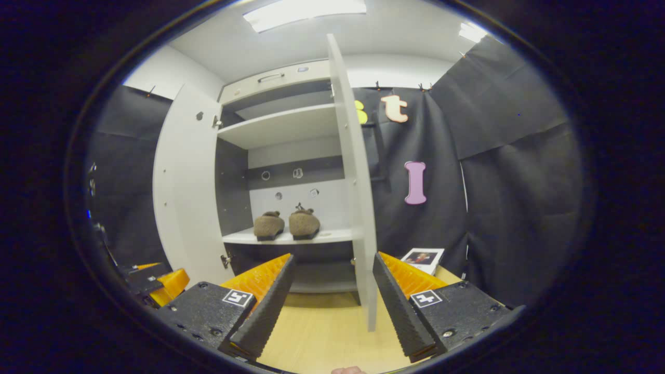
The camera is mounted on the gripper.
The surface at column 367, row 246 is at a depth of 19.6 centimetres.
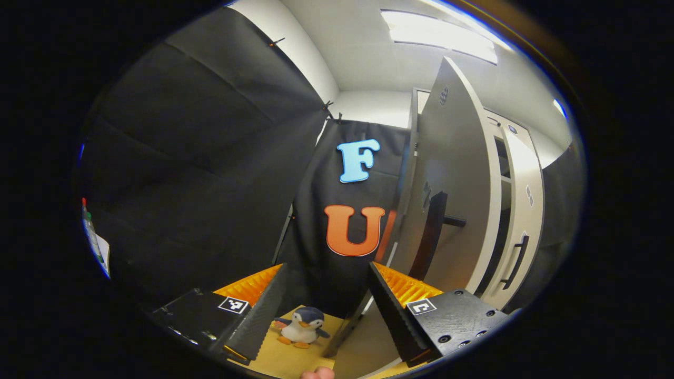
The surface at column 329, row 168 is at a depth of 101.1 centimetres.
